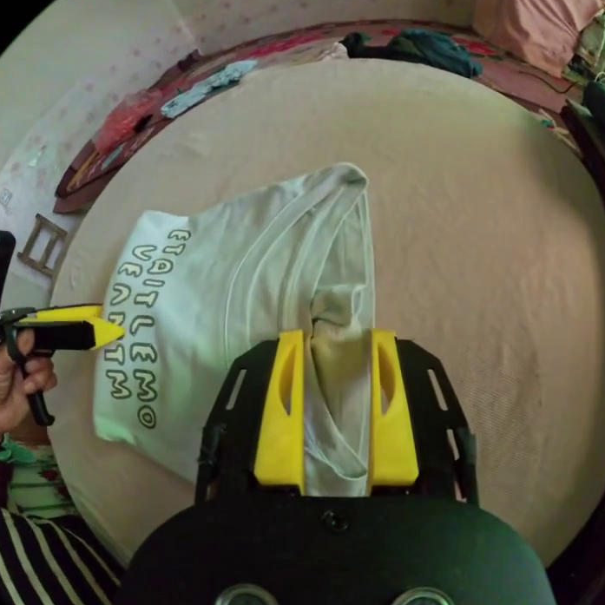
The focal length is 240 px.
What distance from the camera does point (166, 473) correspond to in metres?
0.198

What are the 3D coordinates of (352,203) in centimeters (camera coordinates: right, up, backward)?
(4.7, 9.9, -22.9)

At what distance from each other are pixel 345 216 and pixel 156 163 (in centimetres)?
49.2

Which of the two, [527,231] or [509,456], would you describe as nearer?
[509,456]

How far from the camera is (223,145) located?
376 mm

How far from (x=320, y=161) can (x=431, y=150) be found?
5.42 inches

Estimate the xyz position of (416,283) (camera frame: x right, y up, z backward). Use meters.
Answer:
(0.094, 0.018, -0.190)

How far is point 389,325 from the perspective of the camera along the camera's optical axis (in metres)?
0.184

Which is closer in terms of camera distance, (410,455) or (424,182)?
(410,455)

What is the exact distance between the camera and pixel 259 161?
31.6 cm

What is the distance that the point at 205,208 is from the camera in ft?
1.013

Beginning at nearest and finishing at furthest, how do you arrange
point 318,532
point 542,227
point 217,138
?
point 318,532, point 542,227, point 217,138

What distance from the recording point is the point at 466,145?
0.234 meters

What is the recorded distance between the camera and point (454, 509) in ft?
0.116

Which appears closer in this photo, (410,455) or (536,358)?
(410,455)

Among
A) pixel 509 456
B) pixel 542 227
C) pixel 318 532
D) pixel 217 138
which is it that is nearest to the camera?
pixel 318 532

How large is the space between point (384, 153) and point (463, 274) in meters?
0.181

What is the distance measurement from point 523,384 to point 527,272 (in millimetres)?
103

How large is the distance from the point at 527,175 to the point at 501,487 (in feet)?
1.115

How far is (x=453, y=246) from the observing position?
0.192m

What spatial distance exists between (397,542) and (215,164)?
45.0 centimetres

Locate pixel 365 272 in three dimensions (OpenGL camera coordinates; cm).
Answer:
(5.3, 2.6, -20.2)

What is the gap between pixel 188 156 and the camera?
0.404 meters
